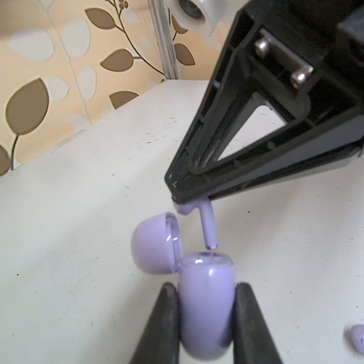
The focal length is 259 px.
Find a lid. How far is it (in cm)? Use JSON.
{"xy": [154, 245], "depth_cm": 9.8}
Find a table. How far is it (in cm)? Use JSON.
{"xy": [357, 241], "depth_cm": 25.0}
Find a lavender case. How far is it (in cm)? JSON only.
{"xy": [206, 305], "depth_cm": 8.0}
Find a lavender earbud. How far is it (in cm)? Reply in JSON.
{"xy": [206, 220], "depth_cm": 11.5}
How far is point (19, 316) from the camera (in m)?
0.246
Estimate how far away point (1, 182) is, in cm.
46.8
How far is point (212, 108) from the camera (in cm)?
11.2
